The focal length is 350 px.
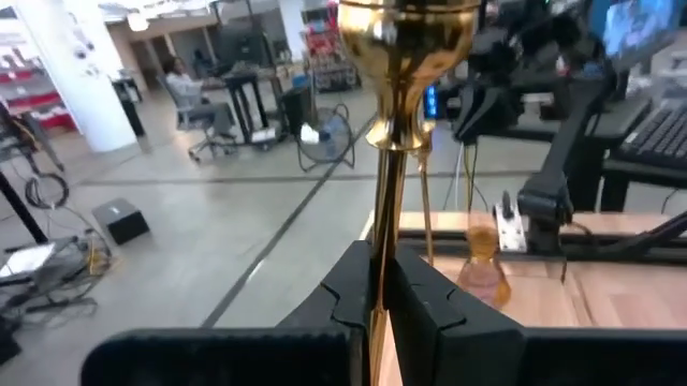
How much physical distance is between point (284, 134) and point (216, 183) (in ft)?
3.454

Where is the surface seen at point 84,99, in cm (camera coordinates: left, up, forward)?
(329.6, 122.5, 433.0)

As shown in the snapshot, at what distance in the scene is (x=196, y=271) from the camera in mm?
2526

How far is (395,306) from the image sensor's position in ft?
0.287

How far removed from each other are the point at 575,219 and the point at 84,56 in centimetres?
539.0

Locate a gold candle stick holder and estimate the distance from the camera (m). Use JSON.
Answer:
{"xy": [389, 161], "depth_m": 0.084}

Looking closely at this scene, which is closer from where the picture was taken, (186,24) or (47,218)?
(47,218)

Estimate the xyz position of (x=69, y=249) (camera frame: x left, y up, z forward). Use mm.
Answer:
(2423, -462, 3010)

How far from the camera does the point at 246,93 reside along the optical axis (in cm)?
429.7

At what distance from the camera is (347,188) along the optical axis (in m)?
3.291

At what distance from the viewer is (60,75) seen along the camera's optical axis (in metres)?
4.124

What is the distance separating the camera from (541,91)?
45.0 cm

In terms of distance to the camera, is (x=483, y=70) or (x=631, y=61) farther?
(x=631, y=61)

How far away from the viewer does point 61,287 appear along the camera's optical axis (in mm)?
2665

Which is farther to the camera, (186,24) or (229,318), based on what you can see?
(186,24)

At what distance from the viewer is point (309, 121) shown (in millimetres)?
4054

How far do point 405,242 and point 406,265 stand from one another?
0.737 m

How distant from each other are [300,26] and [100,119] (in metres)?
2.879
